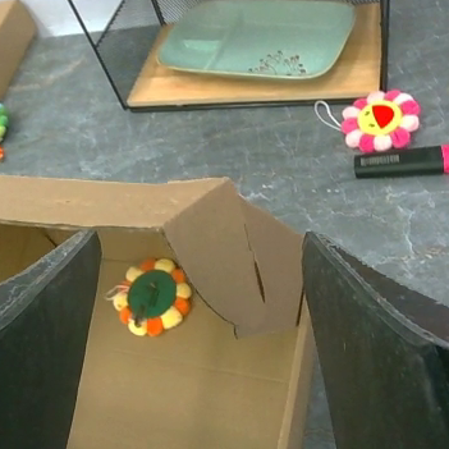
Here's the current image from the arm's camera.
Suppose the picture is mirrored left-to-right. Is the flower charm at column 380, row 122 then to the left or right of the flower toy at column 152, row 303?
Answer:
Left.
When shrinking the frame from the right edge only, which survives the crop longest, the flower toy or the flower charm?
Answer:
The flower toy.
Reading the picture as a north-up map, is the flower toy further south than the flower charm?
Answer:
Yes.
